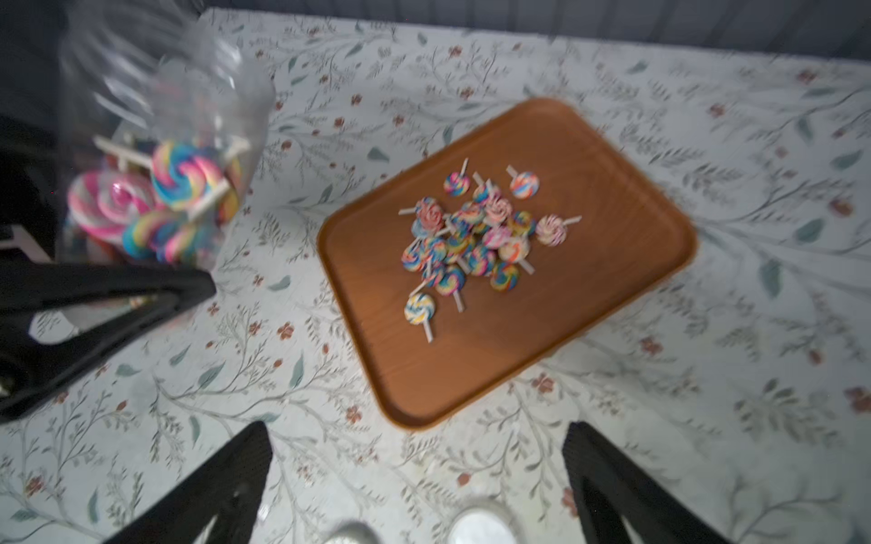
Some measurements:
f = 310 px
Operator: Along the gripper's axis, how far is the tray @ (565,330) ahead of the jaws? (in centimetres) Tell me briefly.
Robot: Roughly 14.5 cm ahead of the tips.
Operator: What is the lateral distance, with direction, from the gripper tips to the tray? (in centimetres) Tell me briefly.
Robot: 11.8 cm to the right, more or less.
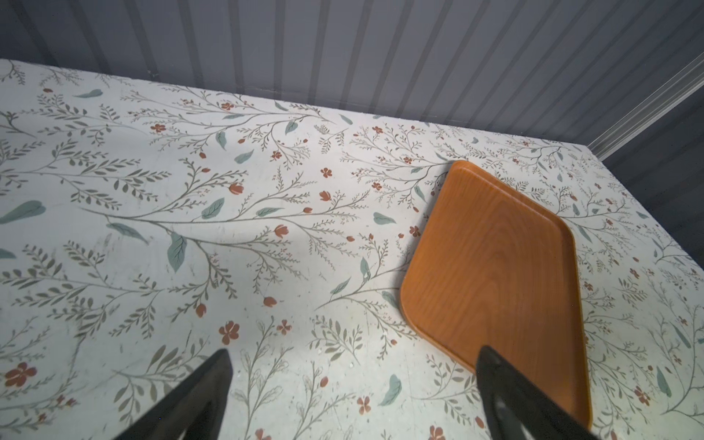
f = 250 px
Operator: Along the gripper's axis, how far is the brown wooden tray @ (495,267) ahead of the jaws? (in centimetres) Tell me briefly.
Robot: Roughly 20.4 cm ahead of the tips.
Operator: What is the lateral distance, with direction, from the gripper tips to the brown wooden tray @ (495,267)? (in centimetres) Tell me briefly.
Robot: 19.2 cm to the right, more or less.
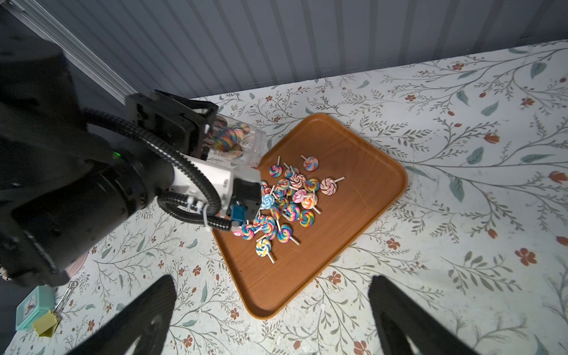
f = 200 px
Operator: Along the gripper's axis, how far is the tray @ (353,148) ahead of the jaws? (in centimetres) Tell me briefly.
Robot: Roughly 27.0 cm ahead of the tips.
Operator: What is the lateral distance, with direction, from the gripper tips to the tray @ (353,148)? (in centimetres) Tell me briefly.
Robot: 13.5 cm to the right, more or less.
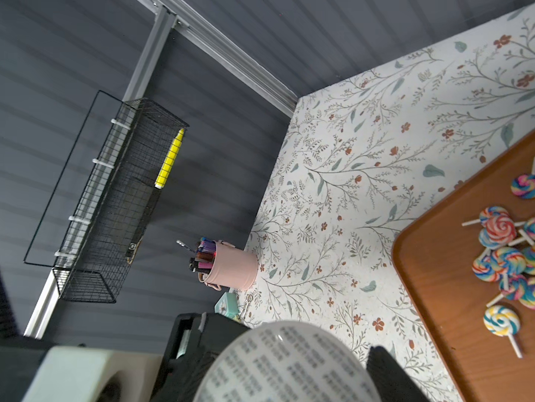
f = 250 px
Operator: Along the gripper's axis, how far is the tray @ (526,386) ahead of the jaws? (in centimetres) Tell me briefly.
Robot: Roughly 7.5 cm ahead of the tips.
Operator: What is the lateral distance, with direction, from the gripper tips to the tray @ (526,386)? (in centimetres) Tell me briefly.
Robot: 20.4 cm to the right, more or less.
